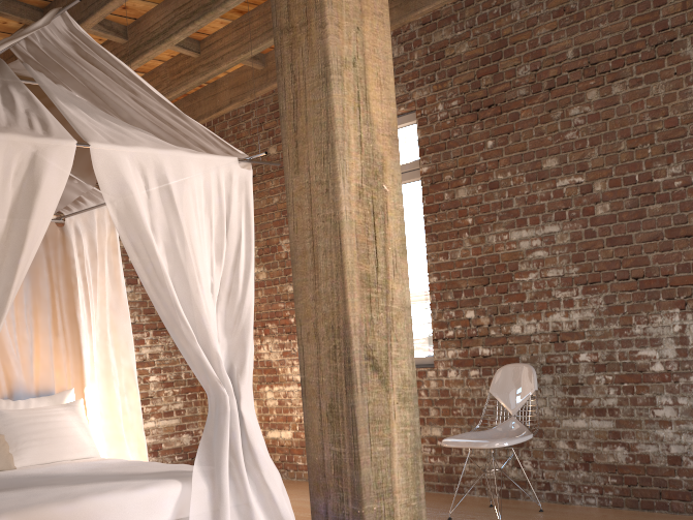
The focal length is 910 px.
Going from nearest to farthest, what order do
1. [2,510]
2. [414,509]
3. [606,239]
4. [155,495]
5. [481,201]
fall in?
[414,509]
[2,510]
[155,495]
[606,239]
[481,201]

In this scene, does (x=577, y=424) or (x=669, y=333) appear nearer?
(x=669, y=333)

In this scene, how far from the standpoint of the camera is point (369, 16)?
3.14m

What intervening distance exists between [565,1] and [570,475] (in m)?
2.84

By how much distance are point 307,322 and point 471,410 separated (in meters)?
3.16

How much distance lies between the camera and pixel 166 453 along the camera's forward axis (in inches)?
325

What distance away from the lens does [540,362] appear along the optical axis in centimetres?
557

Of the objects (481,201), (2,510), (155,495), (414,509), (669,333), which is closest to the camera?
(414,509)

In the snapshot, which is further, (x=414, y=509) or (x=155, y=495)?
(x=155, y=495)

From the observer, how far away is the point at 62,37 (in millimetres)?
4511

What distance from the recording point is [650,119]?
503cm

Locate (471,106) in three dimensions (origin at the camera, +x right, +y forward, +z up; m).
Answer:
(0.81, 6.03, 0.99)

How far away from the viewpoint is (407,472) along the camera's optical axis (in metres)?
3.02

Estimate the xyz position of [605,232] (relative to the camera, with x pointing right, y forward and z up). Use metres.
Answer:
(1.50, 5.23, 0.17)

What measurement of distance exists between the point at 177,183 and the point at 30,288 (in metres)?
2.32

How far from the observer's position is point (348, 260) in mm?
2963

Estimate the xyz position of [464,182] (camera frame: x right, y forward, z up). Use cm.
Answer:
(78, 607, 51)

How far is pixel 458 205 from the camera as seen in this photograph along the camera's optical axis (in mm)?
6108

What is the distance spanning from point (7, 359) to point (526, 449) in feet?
11.2

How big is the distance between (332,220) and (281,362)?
15.5 ft

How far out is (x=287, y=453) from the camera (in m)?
7.53

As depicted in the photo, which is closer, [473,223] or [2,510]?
[2,510]

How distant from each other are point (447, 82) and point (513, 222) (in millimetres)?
1103
